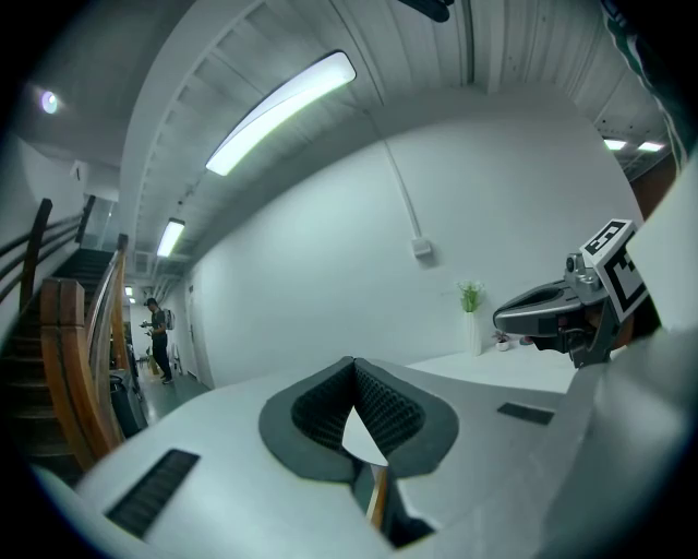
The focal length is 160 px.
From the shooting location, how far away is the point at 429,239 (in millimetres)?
834

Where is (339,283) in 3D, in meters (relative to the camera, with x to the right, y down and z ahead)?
(-0.075, 0.038, 1.045)

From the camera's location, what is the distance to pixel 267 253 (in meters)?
1.38

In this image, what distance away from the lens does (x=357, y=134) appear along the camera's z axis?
107.4 cm

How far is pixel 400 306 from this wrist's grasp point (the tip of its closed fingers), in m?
0.82

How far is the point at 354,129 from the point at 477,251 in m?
1.30

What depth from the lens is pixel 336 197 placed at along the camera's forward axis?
110.4cm

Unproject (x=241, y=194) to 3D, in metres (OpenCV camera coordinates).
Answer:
(-1.361, -1.024, 1.693)

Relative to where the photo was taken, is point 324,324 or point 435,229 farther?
point 324,324

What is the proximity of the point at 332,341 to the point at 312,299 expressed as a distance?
31.5 cm

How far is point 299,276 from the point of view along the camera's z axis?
1194 millimetres

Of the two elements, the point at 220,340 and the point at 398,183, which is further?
the point at 220,340

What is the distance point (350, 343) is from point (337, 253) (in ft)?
1.90

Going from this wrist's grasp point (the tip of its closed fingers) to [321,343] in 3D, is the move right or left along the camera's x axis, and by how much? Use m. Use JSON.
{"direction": "left", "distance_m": 0.216}

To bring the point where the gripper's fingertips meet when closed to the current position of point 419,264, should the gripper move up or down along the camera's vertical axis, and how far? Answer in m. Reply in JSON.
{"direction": "up", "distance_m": 0.122}

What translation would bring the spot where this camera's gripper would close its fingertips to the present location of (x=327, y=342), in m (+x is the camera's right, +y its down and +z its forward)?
(-0.167, 0.383, 0.946)

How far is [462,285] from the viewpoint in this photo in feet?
2.20

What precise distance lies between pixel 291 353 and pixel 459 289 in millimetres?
1235

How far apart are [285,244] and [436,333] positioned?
1.25 metres

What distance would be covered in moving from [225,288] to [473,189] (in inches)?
98.58

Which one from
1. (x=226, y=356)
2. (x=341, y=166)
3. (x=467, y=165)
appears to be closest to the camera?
(x=467, y=165)

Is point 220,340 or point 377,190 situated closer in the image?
point 377,190

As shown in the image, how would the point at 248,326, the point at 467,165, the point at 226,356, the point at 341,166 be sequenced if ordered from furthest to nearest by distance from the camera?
the point at 226,356 > the point at 248,326 > the point at 341,166 > the point at 467,165

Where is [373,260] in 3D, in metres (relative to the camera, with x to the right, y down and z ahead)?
(0.130, -0.101, 0.961)

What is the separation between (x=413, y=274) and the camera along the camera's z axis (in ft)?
2.82

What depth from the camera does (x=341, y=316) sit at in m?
1.02

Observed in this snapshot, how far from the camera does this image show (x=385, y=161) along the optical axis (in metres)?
0.96
